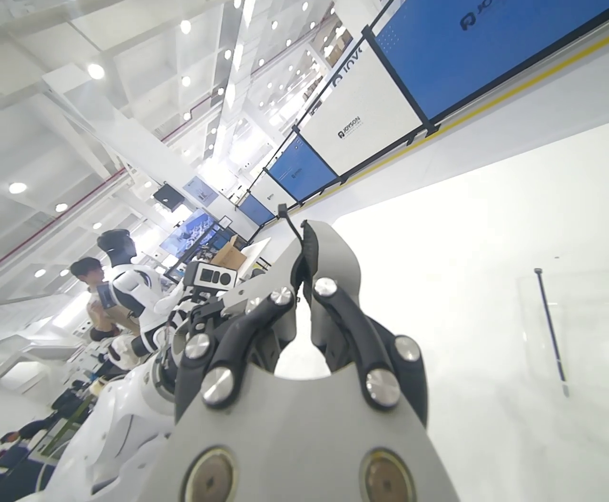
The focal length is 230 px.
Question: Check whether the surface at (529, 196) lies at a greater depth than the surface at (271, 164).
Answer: No.

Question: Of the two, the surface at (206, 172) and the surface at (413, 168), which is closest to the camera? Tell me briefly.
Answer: The surface at (413, 168), by the look of it.

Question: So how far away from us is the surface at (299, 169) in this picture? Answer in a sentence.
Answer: I'd estimate 3.4 m.

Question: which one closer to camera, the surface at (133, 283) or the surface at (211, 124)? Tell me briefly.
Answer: the surface at (133, 283)

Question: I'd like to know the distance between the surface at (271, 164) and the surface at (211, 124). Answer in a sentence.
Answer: The distance is about 4.6 m.

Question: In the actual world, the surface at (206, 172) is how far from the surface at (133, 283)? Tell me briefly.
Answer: ~5.9 m

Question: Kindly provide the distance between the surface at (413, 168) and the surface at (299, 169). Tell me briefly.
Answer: 1.9 m

